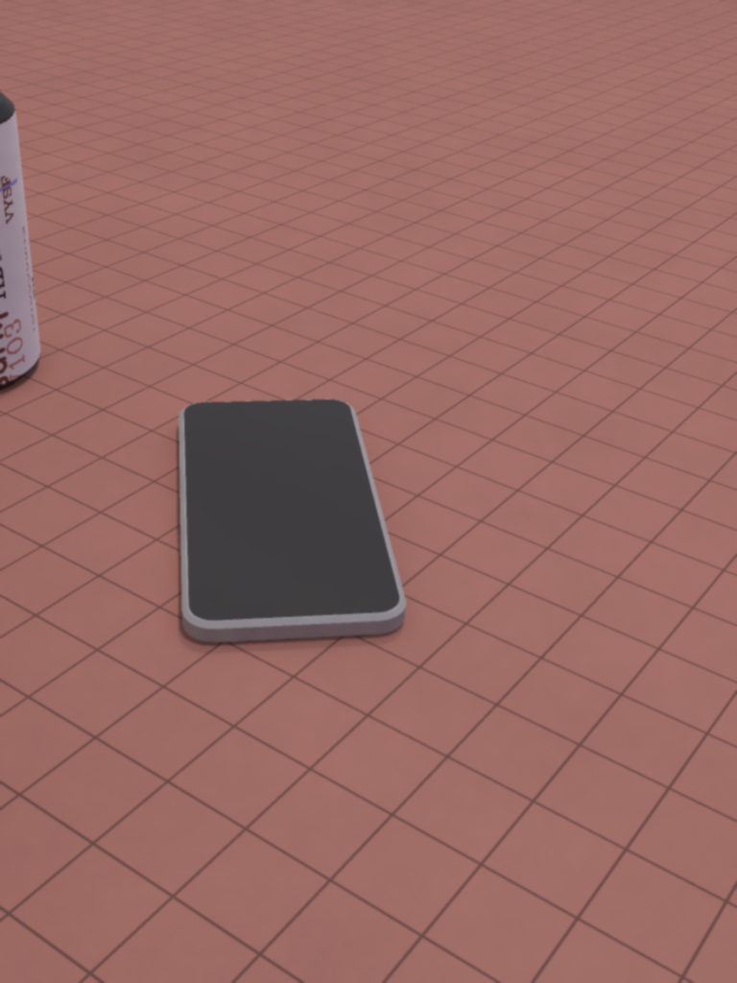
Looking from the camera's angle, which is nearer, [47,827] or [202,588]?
[47,827]

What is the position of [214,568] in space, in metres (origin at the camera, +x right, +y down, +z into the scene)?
(-0.049, 0.024, 0.390)

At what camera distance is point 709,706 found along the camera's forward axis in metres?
0.358

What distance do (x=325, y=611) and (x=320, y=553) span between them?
31mm

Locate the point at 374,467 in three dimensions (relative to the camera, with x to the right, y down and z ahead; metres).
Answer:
(0.002, -0.009, 0.464)

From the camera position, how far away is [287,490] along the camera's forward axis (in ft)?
1.416

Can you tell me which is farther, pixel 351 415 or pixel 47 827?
pixel 351 415

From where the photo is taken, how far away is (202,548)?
0.399 meters

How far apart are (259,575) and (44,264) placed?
0.968ft

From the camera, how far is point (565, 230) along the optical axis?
0.691 m

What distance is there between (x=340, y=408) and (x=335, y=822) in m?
0.206

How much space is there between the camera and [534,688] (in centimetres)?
36.1

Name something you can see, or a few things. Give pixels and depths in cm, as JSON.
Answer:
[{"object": "phone", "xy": [281, 524], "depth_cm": 41.3}]

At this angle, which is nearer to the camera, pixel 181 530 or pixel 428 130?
pixel 181 530

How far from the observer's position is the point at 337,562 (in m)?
0.396

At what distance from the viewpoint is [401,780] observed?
327 mm

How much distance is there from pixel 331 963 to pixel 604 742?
10.5 cm

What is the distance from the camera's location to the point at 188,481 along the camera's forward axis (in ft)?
1.422
